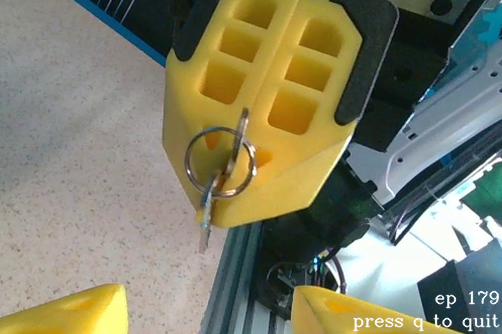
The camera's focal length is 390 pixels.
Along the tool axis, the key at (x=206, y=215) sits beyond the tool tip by 0.010 meters.
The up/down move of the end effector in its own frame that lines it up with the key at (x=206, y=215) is 0.019 meters up.
